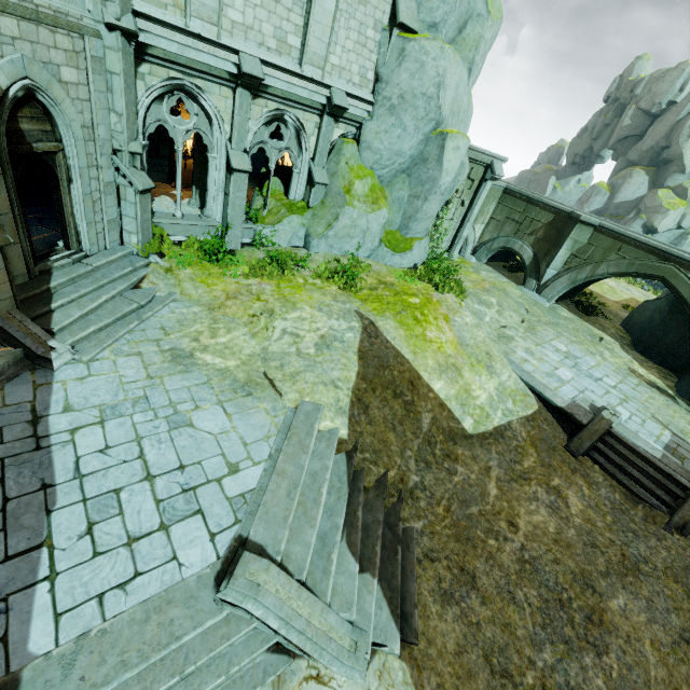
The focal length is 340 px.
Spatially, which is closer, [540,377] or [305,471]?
[305,471]

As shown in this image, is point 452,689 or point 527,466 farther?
point 527,466

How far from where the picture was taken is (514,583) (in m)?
7.43

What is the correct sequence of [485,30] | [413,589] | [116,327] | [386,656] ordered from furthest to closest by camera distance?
[485,30] → [116,327] → [413,589] → [386,656]

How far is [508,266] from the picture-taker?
24312 mm

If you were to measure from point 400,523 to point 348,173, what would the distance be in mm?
12106

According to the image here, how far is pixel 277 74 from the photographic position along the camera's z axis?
1052 centimetres

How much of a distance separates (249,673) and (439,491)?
5.37 metres

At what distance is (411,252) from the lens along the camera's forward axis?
15242mm

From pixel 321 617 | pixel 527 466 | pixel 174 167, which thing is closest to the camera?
pixel 321 617

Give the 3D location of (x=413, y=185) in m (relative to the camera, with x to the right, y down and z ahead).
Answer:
(2.83, -6.57, 14.25)

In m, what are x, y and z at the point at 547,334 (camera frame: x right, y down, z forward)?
(9.84, -0.50, 16.80)

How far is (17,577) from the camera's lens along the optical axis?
4.49 metres

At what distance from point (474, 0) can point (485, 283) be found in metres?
12.3

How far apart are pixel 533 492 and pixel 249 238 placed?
42.2 feet

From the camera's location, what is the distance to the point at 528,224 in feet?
68.3

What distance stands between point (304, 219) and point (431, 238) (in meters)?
6.24

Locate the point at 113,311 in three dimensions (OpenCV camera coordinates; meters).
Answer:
(-5.95, -0.87, 8.88)

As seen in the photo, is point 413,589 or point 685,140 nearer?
point 413,589

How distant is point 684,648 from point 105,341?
14.5m

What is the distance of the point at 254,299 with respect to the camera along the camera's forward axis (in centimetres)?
1104

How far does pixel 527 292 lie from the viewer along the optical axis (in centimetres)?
2116

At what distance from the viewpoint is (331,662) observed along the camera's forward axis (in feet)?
16.9
